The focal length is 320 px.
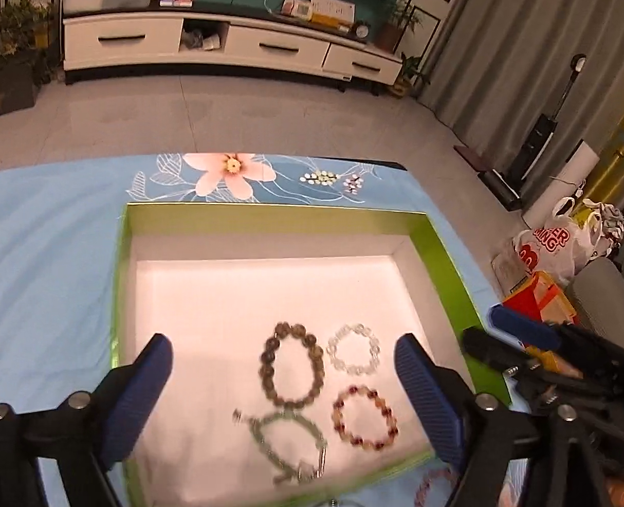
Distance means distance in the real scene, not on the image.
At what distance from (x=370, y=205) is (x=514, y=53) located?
2227 mm

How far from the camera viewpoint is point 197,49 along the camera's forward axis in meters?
1.309

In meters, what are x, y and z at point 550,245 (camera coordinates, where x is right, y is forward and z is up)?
(0.833, 0.868, 0.025)

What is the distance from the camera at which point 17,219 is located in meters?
0.213

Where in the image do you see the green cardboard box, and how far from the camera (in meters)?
(282,218), 0.253 meters

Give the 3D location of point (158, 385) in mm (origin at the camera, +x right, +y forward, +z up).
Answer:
(-53, 94, -47)

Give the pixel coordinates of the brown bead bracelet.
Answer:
(293, 364)

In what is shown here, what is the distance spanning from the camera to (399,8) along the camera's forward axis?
1.673m

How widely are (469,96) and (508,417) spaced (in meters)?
2.575

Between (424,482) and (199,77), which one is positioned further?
(199,77)

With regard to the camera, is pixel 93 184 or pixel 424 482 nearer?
pixel 424 482

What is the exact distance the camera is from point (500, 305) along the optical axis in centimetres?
19.7

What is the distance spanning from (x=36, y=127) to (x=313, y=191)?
4.237 ft

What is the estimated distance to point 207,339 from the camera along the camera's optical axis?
0.230 meters

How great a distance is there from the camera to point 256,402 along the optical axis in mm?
213

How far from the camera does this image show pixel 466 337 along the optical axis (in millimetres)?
162

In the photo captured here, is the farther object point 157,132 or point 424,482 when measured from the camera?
point 157,132

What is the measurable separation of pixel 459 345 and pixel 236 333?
201 mm

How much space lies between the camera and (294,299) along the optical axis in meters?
0.280
